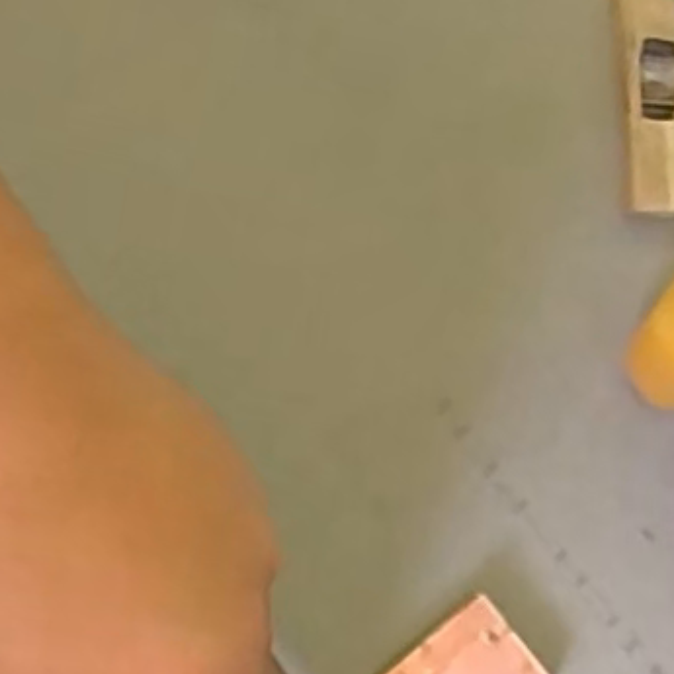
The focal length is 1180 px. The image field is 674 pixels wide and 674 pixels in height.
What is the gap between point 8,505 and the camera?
230 millimetres

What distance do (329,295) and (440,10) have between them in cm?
18.5

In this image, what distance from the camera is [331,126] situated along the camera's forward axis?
2.206 ft

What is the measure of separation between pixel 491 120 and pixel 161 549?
1.560 ft

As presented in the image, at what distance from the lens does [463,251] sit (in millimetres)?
650

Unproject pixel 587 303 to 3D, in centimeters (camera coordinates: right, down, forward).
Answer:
(13.6, -1.8, 63.4)

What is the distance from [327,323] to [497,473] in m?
0.121

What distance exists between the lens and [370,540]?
622 mm

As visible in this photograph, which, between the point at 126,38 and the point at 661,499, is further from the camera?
the point at 126,38

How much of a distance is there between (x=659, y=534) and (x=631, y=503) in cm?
2.1

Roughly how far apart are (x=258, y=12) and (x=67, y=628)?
0.522 m

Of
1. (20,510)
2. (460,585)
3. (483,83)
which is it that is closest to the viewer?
(20,510)

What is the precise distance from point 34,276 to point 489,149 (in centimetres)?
45.7

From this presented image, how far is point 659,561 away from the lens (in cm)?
60.7

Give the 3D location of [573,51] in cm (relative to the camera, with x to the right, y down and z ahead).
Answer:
(13.7, -16.5, 67.4)

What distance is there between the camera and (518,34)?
68.1cm

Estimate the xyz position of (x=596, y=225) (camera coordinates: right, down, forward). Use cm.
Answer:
(14.5, -6.2, 65.0)

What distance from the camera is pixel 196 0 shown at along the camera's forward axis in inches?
27.35

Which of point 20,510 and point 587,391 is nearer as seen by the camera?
point 20,510

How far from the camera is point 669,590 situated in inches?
23.79

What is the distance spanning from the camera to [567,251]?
64.7cm

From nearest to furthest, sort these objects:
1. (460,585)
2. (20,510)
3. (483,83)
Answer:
(20,510) < (460,585) < (483,83)
